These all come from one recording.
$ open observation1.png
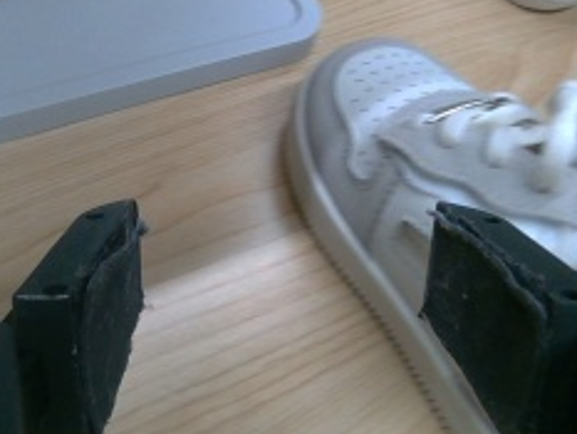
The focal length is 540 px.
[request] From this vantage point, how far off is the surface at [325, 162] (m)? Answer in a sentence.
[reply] From the viewpoint of this photo, the surface at [325, 162] is 0.178 m away.
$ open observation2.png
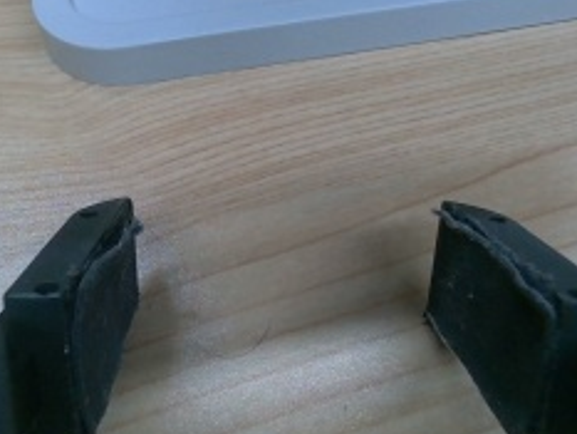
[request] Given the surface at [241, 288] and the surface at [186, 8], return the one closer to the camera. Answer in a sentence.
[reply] From the camera's viewpoint, the closer of the surface at [241, 288] and the surface at [186, 8] is the surface at [241, 288].
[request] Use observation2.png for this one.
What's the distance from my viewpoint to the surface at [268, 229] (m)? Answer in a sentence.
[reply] The z-distance from the camera to the surface at [268, 229] is 0.117 m.
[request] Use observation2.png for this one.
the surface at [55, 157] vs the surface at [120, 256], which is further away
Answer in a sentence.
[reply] Of the surface at [55, 157] and the surface at [120, 256], the more distant from the viewpoint is the surface at [55, 157].
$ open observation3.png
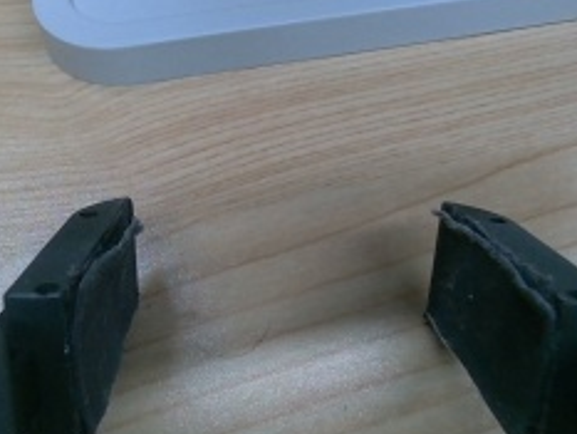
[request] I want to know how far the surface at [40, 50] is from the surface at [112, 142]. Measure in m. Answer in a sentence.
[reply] A string stretched from the surface at [40, 50] to the surface at [112, 142] would measure 0.038 m.
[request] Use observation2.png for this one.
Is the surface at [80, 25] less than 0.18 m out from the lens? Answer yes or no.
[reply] yes
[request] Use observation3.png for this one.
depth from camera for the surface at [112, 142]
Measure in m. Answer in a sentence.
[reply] Measured from the camera, the surface at [112, 142] is 0.124 m away.
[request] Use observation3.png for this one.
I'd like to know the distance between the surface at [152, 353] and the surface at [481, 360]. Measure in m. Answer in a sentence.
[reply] The surface at [481, 360] lies at a distance from the surface at [152, 353] of about 0.058 m.
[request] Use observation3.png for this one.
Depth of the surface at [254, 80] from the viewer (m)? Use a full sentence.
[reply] The camera's distance to the surface at [254, 80] comes out to 0.137 m.
